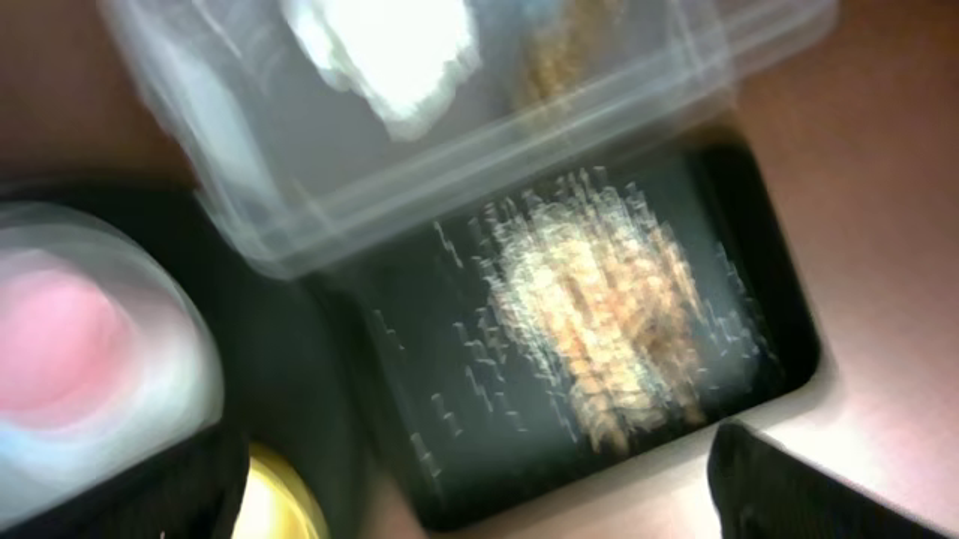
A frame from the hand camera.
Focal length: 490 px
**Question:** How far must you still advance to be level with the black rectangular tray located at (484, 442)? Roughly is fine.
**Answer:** 17 cm

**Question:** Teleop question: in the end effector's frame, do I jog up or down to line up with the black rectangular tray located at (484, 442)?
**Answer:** down

